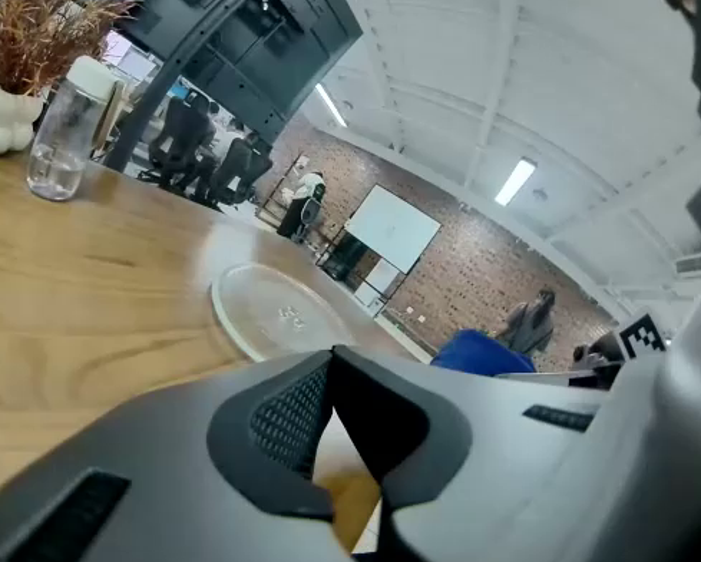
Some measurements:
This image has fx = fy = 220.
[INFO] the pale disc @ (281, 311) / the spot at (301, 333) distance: 0.044 metres
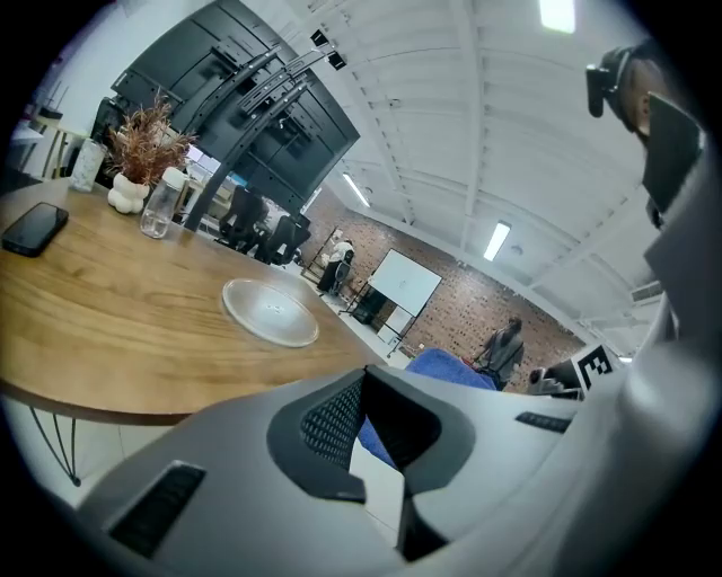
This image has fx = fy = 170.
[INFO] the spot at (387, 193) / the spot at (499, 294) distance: 3.291 metres
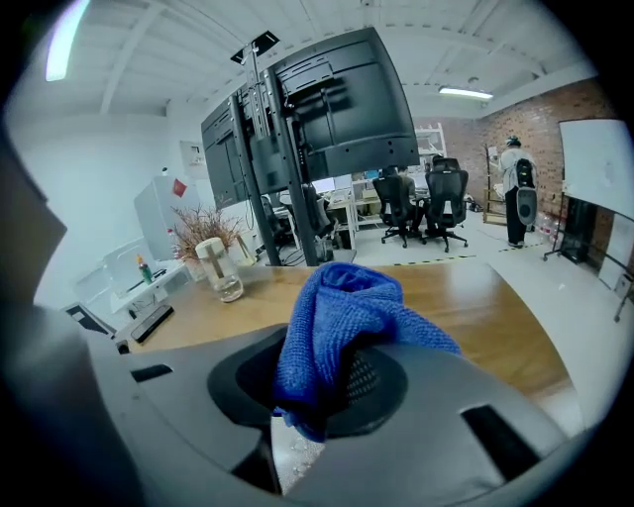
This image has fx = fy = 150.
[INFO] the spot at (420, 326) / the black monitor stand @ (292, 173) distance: 0.546 metres
